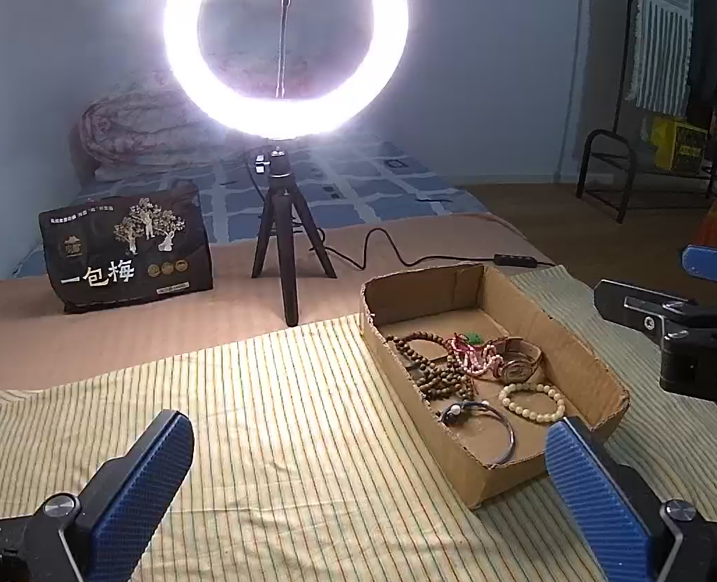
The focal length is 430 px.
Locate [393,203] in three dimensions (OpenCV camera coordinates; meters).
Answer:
(0.071, -0.180, 0.872)

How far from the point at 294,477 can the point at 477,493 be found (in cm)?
14.5

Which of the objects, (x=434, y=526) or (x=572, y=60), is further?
(x=572, y=60)

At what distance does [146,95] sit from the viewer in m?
0.99

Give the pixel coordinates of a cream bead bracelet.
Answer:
(531, 400)

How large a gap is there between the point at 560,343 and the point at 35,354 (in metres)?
0.61

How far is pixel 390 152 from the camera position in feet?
4.21

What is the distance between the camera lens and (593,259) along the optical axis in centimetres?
135.2

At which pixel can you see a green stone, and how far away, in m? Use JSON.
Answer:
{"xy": [473, 337], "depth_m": 0.459}

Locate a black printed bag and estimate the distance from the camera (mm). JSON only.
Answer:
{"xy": [127, 249], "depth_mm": 503}

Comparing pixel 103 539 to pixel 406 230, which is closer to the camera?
pixel 103 539

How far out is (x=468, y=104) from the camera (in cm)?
178.9

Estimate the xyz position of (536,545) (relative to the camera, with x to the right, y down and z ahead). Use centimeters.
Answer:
(13.3, 19.1, 26.1)

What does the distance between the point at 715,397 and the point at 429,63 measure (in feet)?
6.13

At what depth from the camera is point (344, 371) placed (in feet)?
1.41

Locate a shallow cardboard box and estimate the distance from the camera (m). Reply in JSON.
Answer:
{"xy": [594, 367], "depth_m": 0.352}

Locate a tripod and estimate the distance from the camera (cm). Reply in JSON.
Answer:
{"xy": [287, 245], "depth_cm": 50.0}

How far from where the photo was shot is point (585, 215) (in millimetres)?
1709

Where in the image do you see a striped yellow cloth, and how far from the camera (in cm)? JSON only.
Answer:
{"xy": [294, 482], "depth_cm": 31.7}

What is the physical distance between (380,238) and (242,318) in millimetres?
287

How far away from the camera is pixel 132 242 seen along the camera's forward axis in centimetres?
50.2

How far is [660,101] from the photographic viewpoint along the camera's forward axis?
1.54m

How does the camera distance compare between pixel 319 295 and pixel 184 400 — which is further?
pixel 319 295
